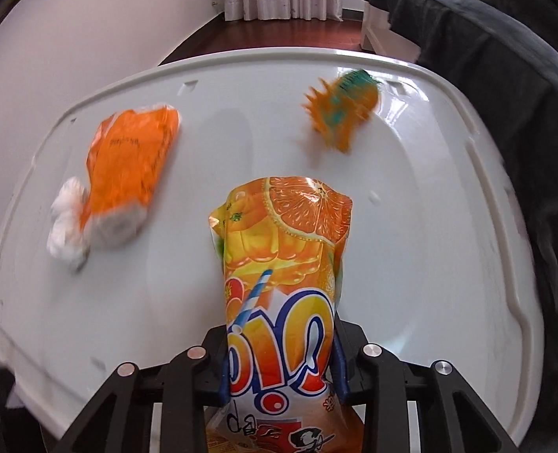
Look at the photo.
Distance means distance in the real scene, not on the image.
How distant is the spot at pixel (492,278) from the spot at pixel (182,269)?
About 22cm.
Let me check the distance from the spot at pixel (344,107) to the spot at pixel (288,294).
About 13cm.
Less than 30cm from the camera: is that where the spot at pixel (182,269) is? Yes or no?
Yes.
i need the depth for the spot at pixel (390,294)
About 12cm.
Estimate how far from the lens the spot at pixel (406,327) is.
About 11cm.
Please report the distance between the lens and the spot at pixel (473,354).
About 10cm.
